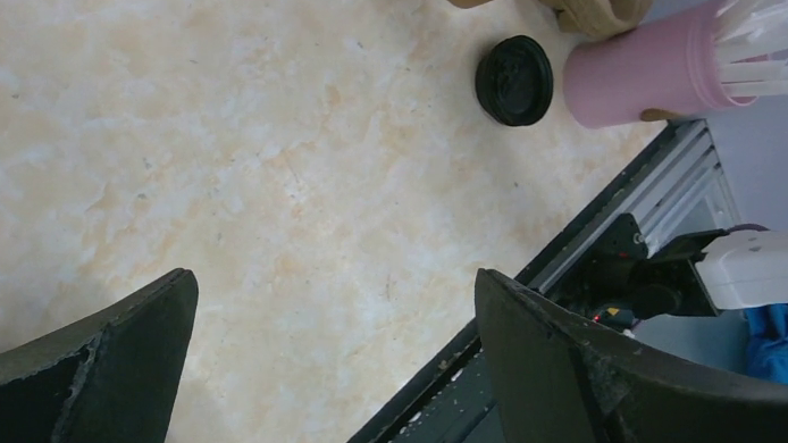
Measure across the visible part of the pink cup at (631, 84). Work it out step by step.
Actual span ≈ 15.3 cm
Endpoints: (568, 105), (715, 57)
Span in pixels = √((715 - 568)² + (105 - 57)²) = 155 px
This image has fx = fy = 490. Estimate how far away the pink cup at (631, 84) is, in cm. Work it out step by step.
Depth = focal length × actual span / span in pixels = 490 × 15.3 / 155 = 48.4 cm
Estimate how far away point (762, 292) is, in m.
0.421
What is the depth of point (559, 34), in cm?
57.5
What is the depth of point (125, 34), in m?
0.375
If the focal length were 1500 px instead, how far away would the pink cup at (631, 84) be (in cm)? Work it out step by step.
Depth = focal length × actual span / span in pixels = 1500 × 15.3 / 155 = 148.1 cm
